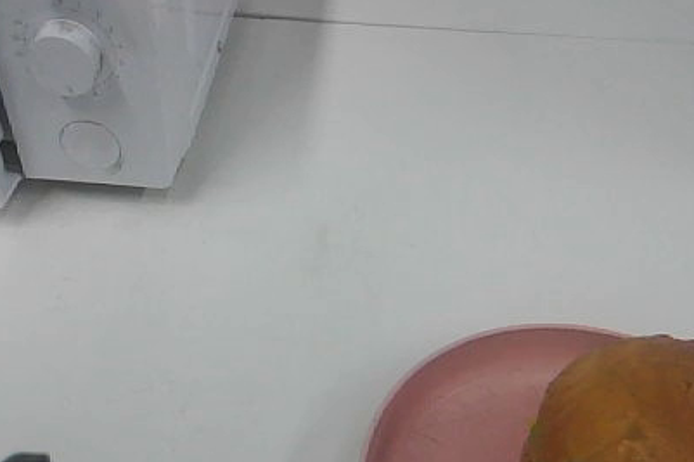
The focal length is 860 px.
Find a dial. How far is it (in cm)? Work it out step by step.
Pixel: (64, 54)
Endpoints: (50, 91), (82, 26)
Span in the image = √((82 − 50)² + (91 − 26)²) = 72 px
Real span ≈ 3.9 cm
Depth = focal length × real span / span in the image = 860 × 3.9 / 72 = 46.6 cm
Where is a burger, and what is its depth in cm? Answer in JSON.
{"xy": [684, 421], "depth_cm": 30.3}
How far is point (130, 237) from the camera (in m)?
0.521
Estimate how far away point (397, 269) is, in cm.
50.3
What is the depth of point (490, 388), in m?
0.428
